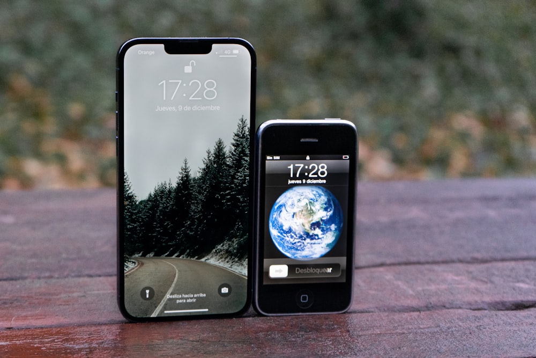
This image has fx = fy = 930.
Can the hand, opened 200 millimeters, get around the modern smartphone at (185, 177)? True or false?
True.
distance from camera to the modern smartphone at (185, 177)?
531 millimeters.
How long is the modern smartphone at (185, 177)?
158 millimeters.
